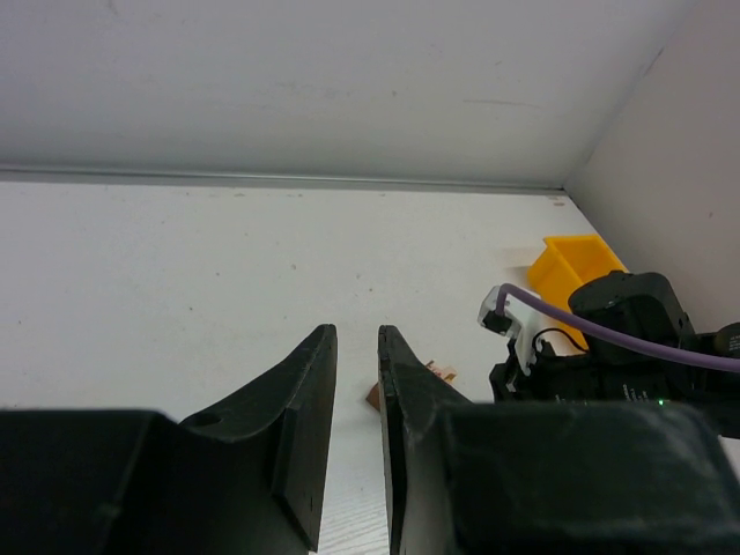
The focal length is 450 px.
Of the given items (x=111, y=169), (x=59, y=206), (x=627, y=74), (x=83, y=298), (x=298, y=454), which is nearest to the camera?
(x=298, y=454)

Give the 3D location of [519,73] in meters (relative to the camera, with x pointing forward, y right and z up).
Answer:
(0.740, 0.242, 0.347)

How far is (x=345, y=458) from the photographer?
18.16 inches

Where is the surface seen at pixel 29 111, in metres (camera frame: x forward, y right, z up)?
(0.558, -0.430, 0.215)

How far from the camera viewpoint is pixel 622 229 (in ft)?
2.91

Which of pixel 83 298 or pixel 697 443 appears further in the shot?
pixel 83 298

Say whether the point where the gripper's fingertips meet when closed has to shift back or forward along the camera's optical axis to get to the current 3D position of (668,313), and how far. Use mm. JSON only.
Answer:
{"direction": "forward", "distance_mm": 165}

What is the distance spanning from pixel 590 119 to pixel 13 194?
94.8 cm

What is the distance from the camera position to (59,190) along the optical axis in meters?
0.57

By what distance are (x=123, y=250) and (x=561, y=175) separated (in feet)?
2.78

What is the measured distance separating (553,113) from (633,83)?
0.548 ft

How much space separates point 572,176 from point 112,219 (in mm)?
886

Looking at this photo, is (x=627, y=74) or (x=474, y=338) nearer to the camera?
(x=474, y=338)

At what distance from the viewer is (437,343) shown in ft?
1.94

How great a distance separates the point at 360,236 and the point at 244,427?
618 millimetres

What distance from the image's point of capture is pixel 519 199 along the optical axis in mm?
875

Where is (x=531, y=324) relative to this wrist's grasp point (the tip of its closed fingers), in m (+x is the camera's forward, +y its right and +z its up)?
(0.241, 0.143, -0.019)

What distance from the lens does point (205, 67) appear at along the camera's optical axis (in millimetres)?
585

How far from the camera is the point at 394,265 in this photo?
65.9cm

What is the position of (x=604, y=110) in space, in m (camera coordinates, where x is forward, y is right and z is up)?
(0.865, 0.447, 0.335)

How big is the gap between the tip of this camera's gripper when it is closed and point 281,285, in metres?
0.44

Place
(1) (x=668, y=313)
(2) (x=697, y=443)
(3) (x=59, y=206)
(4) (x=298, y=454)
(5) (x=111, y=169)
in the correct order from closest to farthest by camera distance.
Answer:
(2) (x=697, y=443), (4) (x=298, y=454), (1) (x=668, y=313), (3) (x=59, y=206), (5) (x=111, y=169)

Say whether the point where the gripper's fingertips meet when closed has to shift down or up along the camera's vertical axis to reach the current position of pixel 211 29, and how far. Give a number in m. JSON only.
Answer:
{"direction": "up", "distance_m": 0.332}

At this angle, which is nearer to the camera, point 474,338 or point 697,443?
point 697,443

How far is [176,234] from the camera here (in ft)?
1.90

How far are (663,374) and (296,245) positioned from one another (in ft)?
1.49

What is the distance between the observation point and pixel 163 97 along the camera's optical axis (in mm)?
596
